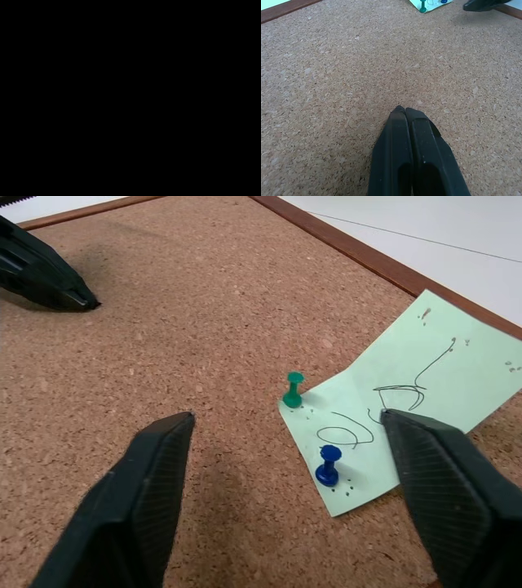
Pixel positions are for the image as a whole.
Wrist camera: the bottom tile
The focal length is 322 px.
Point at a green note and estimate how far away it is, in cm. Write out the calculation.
Location: (424, 371)
Edge pixels: (308, 467), (492, 327)
Span in the image = sqrt((492 - 308)^2 + (467 - 327)^2) = 231 px
Actual span: about 7.7 cm
Distance from the camera = focal length * actual span / span in the image = 322 * 7.7 / 231 = 10.7 cm
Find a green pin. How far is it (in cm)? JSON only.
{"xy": [293, 389], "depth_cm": 12.6}
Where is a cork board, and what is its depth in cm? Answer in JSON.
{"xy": [164, 343], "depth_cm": 16.1}
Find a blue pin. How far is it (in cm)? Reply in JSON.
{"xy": [328, 464], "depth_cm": 10.2}
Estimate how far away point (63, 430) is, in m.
0.129
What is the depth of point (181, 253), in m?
0.226
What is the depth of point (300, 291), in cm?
18.5
